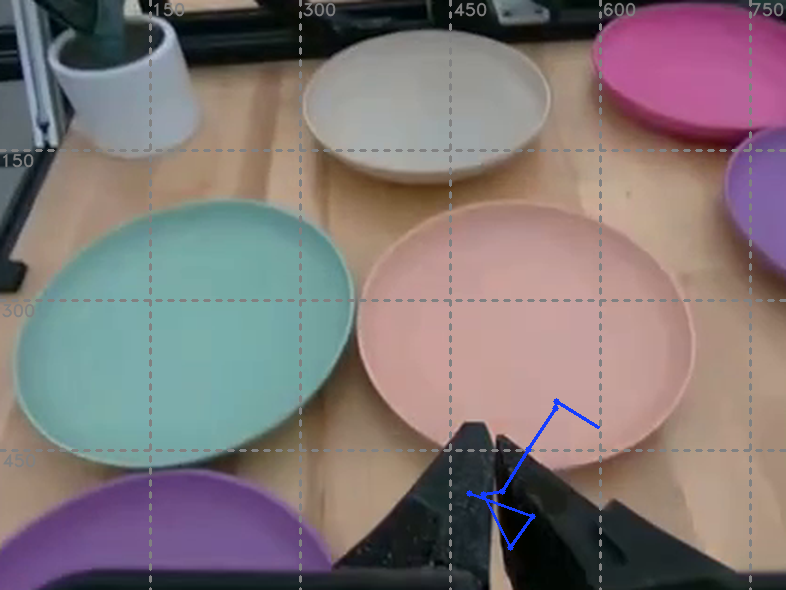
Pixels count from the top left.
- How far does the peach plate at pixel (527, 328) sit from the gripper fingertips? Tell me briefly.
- About 27.6 cm.
